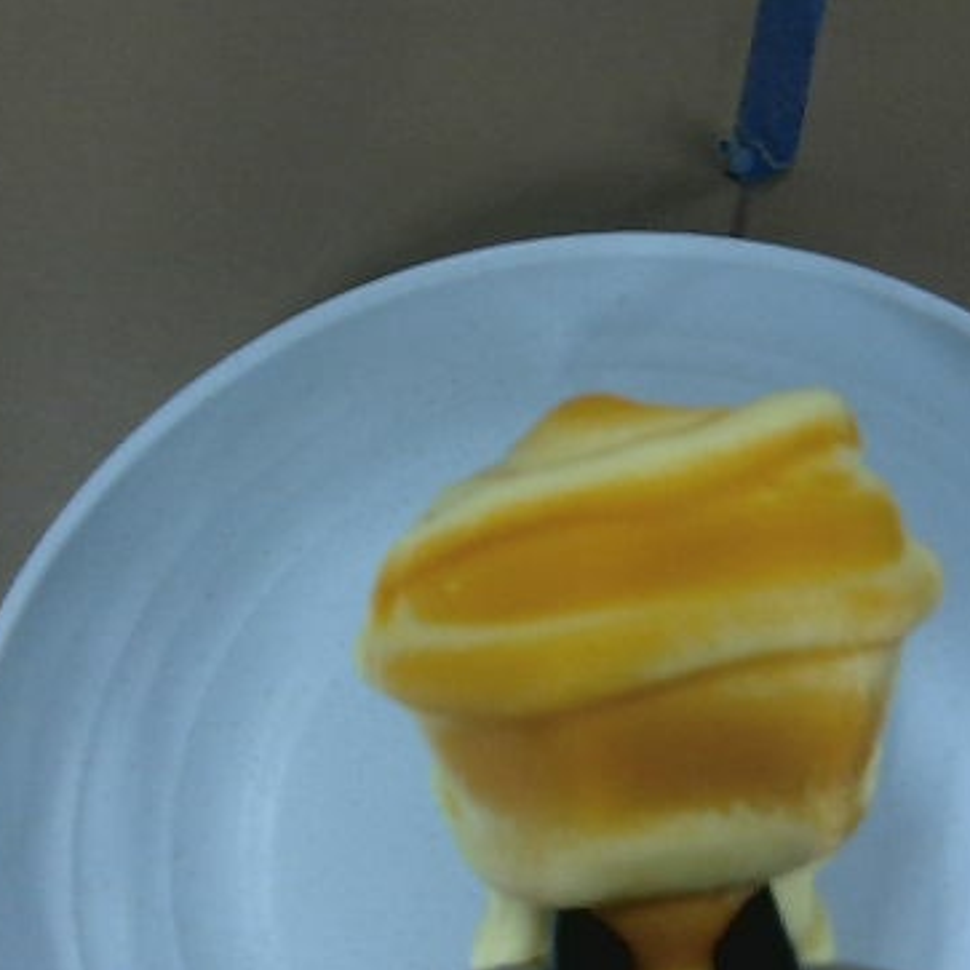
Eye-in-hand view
Robot, how far forward along the tool axis is the plate at (158, 706) from your fingertips? Give it in cm. Digits only. 3.1
How far sideways, vertically and forward or back is the bread at (653, 626) from the tool tip? Give it in cm. left by 0.3 / up by 4.6 / back by 3.6
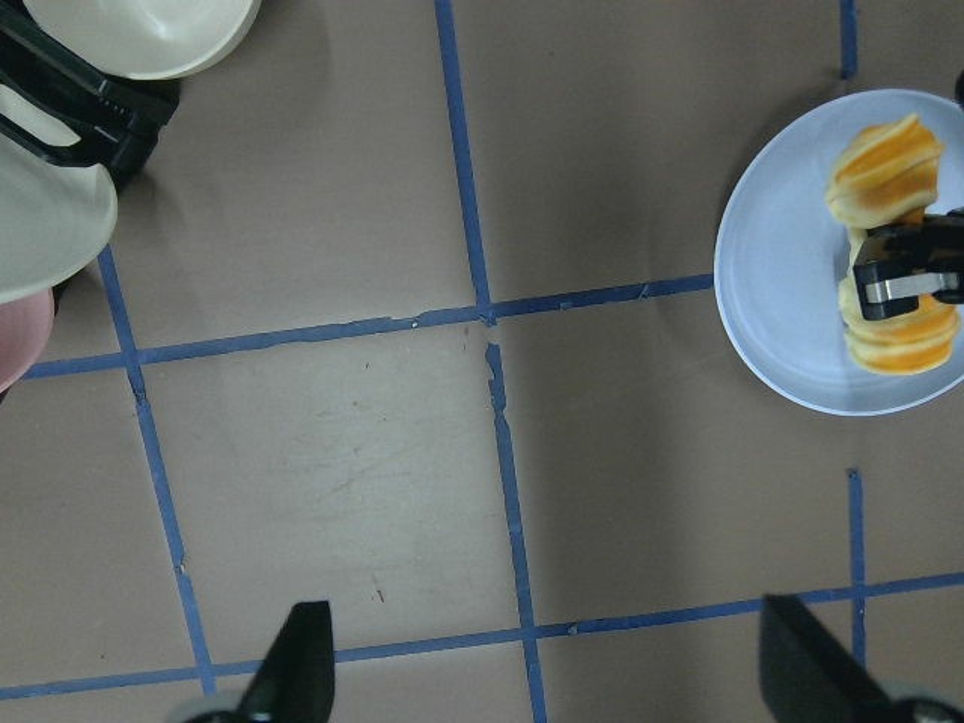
Robot, how far forward along the tool axis is the bread at (881, 163) from your fingertips? Give it in cm. Digits only. 22.7
How far sideways, vertically and forward or back is the plate at (785, 286) from the tool tip? Give it in cm. right by 18.1 / up by 7.4 / forward by 30.8
